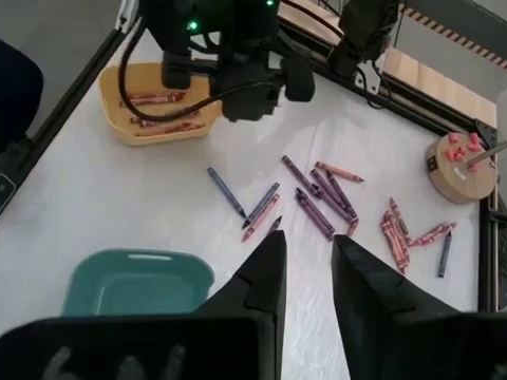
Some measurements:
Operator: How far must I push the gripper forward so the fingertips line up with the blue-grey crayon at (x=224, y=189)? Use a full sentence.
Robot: The forward offset of the blue-grey crayon at (x=224, y=189) from the gripper's fingertips along the approach axis is 380 millimetres.
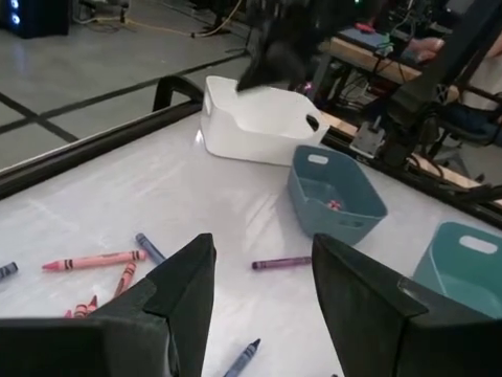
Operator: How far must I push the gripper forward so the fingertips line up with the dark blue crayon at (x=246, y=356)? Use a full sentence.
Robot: The forward offset of the dark blue crayon at (x=246, y=356) from the gripper's fingertips along the approach axis is 119 millimetres.
